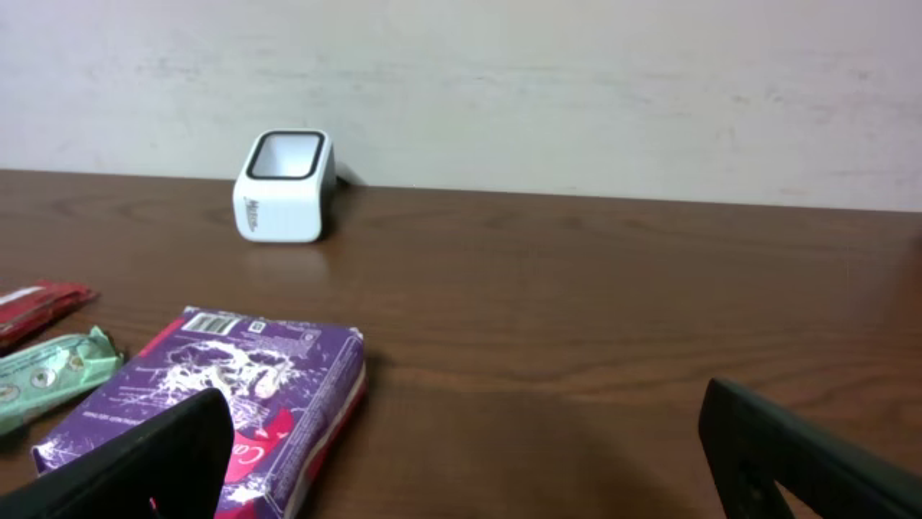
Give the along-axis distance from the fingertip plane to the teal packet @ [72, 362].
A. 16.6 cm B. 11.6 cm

A

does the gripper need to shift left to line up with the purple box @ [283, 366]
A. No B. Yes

B

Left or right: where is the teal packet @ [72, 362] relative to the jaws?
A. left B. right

A

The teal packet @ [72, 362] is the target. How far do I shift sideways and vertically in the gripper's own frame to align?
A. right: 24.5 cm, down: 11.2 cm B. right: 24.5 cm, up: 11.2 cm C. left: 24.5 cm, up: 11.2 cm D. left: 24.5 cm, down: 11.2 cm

D

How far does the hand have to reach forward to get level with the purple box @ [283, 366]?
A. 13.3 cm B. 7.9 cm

A

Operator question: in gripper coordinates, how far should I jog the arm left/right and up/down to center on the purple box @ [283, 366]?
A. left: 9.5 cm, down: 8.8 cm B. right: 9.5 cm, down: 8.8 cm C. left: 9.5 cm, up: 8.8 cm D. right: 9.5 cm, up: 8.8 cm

A

